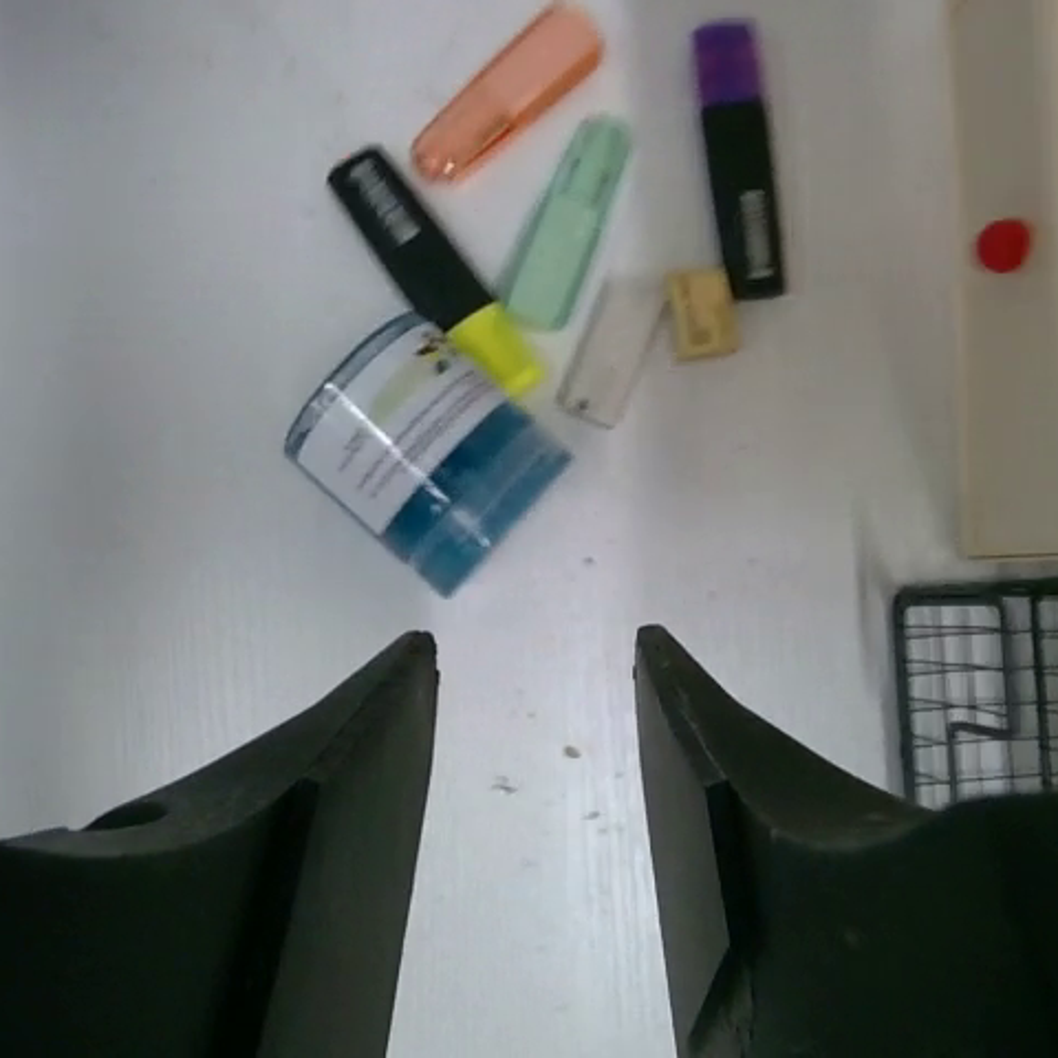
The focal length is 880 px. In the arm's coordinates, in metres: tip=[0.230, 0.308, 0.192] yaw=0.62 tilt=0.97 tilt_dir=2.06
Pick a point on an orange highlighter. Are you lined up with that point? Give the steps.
Orange highlighter: at (554, 54)
Spot straight below the gripper: (471, 627)
Error right in the picture ≈ 0.029 m
Error up in the picture ≈ 0.210 m
Picture right, in the arm's axes = (cos(yaw), sin(yaw)) = (cos(0.62), sin(0.62)) = (0.814, 0.581)
Picture up, in the arm's axes = (-sin(yaw), cos(yaw)) = (-0.581, 0.814)
Move = error right × picture right + error up × picture up = 0.029 × (0.814, 0.581) + 0.210 × (-0.581, 0.814) = (-0.098, 0.188) m
New position = tip + move = (0.230, 0.308) + (-0.098, 0.188) = (0.132, 0.496) m
Length of the move = √((-0.098)² + 0.188²) = 0.212 m
Lined up (within 0.02 m)? 0.212 ≥ 0.02, so no
